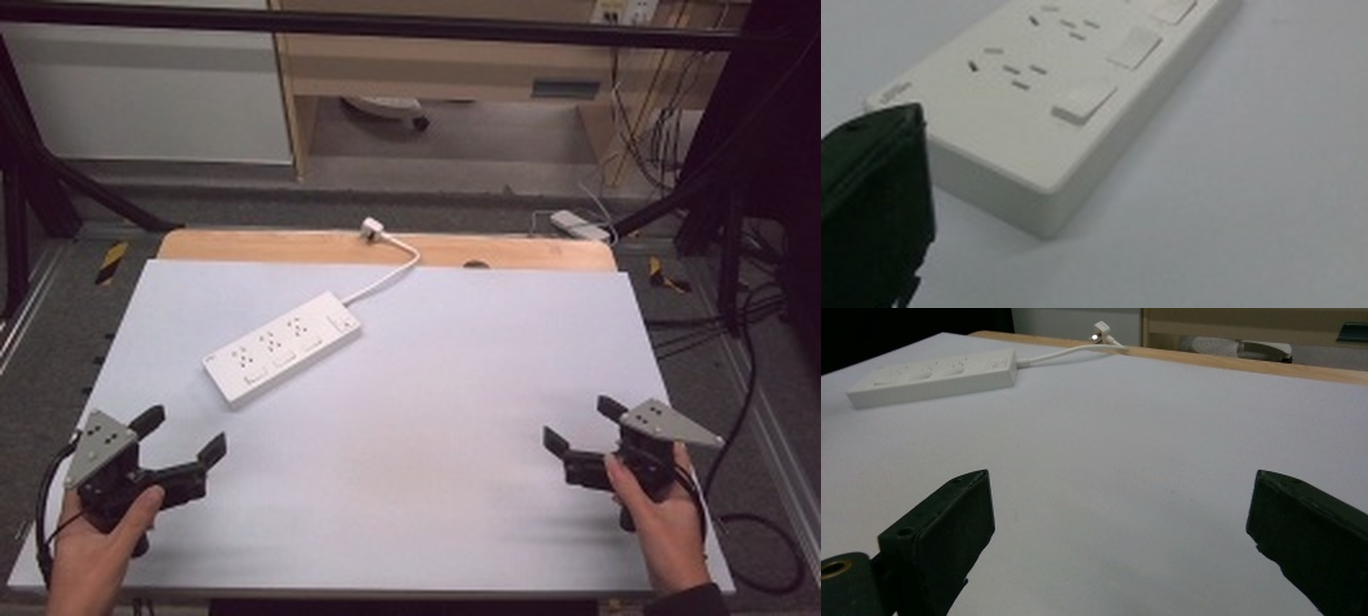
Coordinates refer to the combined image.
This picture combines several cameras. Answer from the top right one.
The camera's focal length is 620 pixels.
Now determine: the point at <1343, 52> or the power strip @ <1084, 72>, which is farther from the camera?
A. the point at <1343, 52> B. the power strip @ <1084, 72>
A
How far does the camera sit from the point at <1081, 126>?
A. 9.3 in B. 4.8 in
A
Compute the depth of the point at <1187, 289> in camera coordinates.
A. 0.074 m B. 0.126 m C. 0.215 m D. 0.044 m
C
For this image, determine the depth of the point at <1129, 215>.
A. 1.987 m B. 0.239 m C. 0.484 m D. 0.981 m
B
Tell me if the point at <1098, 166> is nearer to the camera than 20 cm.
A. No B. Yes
A
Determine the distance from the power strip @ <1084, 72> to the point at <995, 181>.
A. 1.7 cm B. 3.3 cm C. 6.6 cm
C
